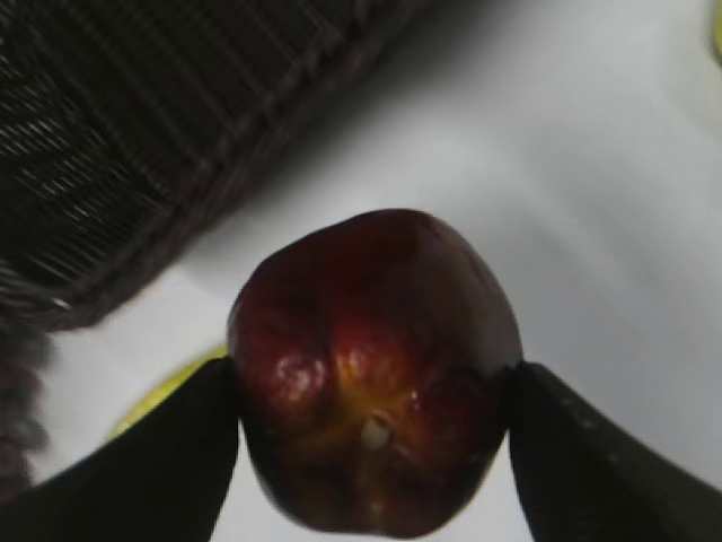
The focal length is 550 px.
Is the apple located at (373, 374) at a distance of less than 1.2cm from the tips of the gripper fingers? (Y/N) N
